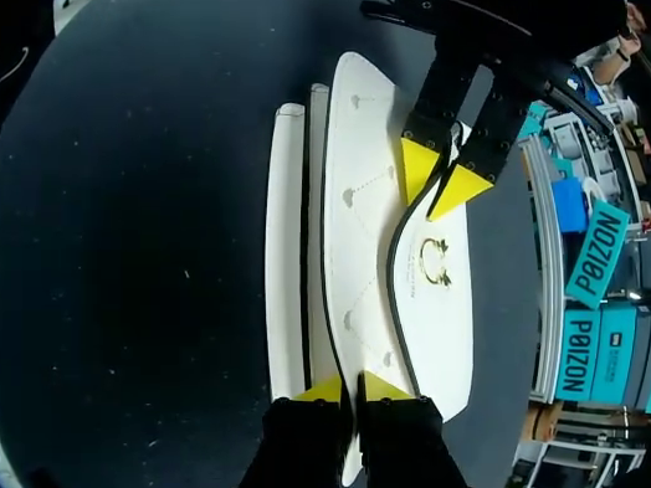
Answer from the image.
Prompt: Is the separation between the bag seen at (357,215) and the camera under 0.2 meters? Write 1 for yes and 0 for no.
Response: 1

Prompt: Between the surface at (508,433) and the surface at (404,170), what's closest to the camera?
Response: surface at (404,170)

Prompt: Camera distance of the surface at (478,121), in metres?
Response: 0.099

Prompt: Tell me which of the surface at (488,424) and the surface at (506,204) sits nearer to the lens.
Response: surface at (488,424)

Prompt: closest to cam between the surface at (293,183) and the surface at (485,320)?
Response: surface at (293,183)

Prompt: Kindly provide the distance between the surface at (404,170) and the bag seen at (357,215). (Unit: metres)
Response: 0.050

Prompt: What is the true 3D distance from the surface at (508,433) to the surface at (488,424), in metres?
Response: 0.135

